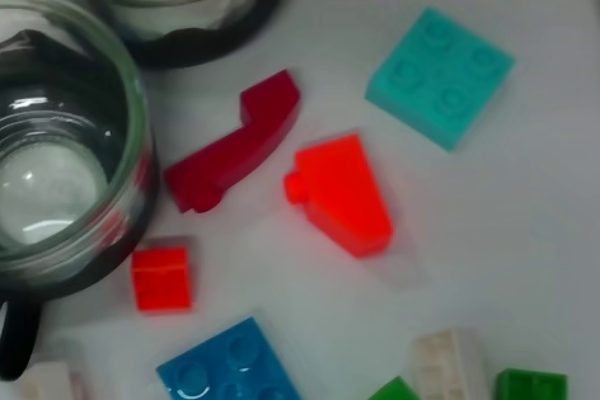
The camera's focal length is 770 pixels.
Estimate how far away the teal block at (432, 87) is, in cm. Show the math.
Actual size ≈ 3.4 cm
Edge pixels: (409, 124), (468, 31)
Apparent size = √((468 − 409)² + (124 − 31)²) = 110 px
Distance from the camera = focal length × actual size ÷ apparent size = 770 × 3.4 ÷ 110 = 23.8 cm
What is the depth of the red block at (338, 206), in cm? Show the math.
Actual size ≈ 3.5 cm
Edge pixels: (316, 146), (357, 256)
Apparent size = √((357 − 316)² + (256 − 146)²) = 117 px
Distance from the camera = focal length × actual size ÷ apparent size = 770 × 3.5 ÷ 117 = 23.0 cm
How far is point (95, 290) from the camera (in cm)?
23.3
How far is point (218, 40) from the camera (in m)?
0.232
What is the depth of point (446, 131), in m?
0.233
